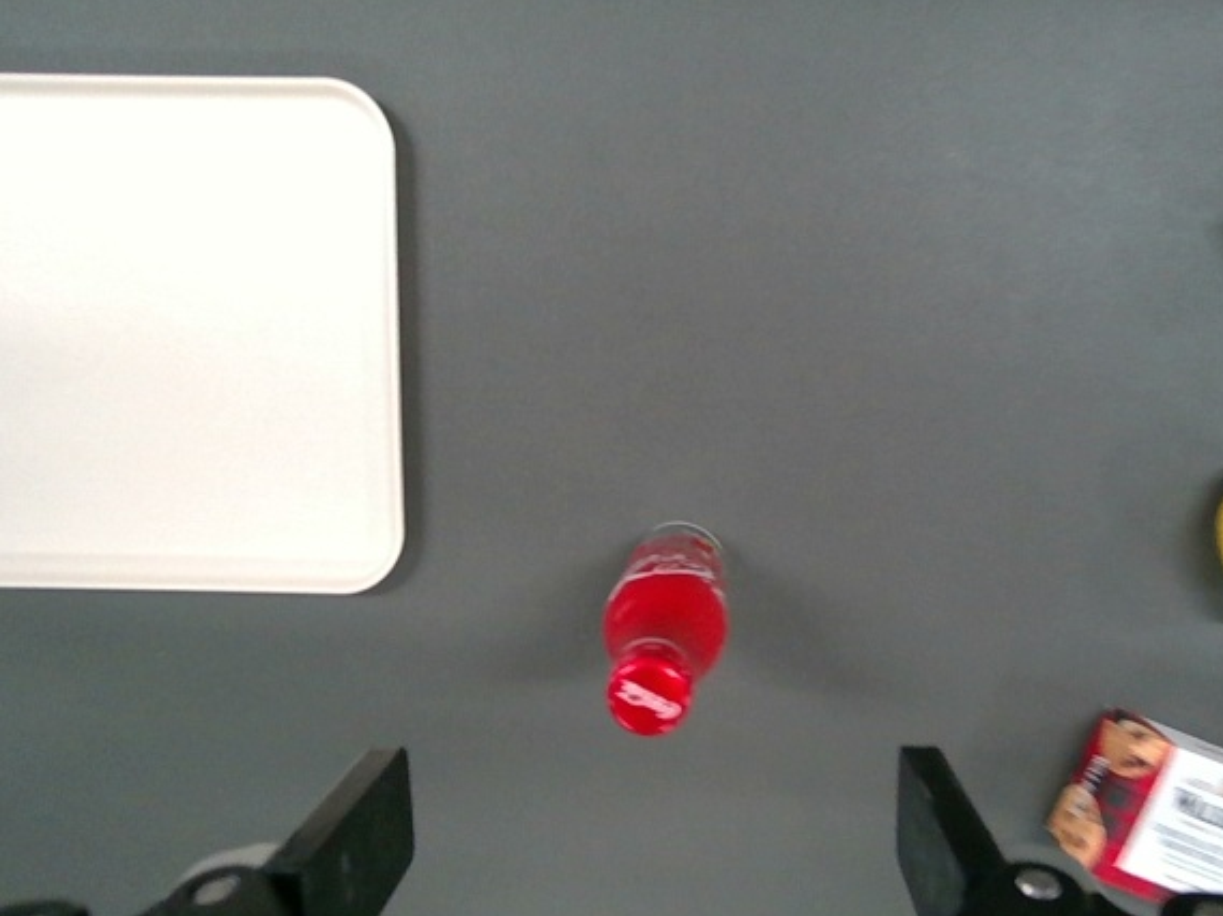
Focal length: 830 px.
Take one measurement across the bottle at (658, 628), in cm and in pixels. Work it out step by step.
True size ≈ 5.1 cm
Edge pixels: (605, 628), (727, 628)
Apparent size = 727 - 605 = 122 px
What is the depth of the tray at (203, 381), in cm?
43.3
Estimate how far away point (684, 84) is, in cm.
41.6
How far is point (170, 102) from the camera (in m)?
0.416
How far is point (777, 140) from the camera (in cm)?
42.0
